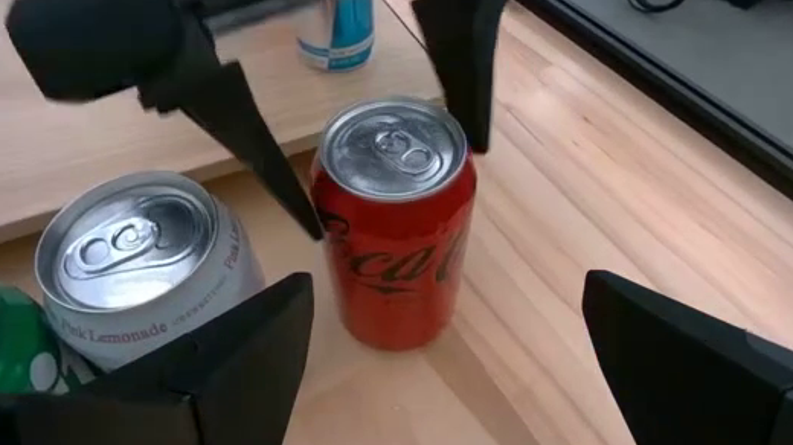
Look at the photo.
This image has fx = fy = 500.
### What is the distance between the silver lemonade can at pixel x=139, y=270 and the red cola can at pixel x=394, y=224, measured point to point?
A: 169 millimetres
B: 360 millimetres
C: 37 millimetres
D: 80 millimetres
D

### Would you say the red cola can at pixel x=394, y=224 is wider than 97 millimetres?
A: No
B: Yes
A

